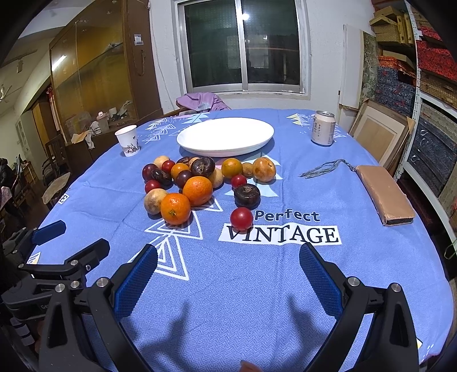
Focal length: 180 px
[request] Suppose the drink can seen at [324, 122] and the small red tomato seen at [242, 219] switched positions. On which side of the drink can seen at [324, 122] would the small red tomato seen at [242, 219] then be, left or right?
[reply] right
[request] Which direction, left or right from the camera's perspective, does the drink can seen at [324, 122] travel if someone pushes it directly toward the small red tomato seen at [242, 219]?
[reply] left
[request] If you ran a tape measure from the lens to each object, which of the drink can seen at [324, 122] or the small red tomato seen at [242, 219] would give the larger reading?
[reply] the drink can
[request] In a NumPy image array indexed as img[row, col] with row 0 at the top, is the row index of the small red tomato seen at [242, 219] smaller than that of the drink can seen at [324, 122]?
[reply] no
